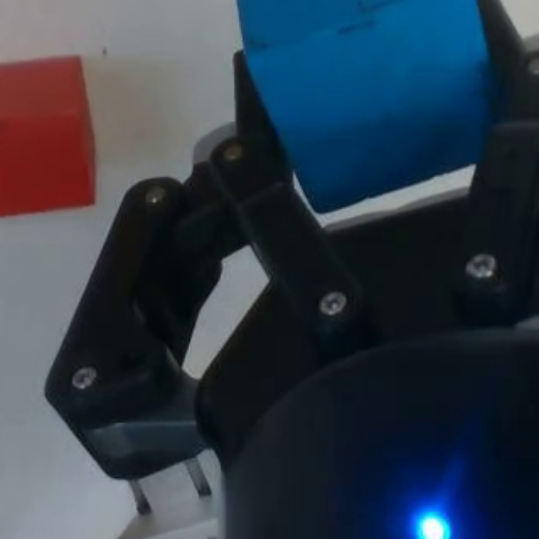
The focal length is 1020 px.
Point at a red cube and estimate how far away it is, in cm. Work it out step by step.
Pixel: (24, 113)
Edge pixels: (17, 63), (36, 211)
Span in pixels = √((36 - 17)² + (211 - 63)²) = 149 px
Physical span ≈ 6.6 cm
Depth = focal length × physical span / span in pixels = 1020 × 6.6 / 149 = 45.2 cm
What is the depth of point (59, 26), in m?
0.445
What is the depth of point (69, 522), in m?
0.644
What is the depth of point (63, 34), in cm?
44.7
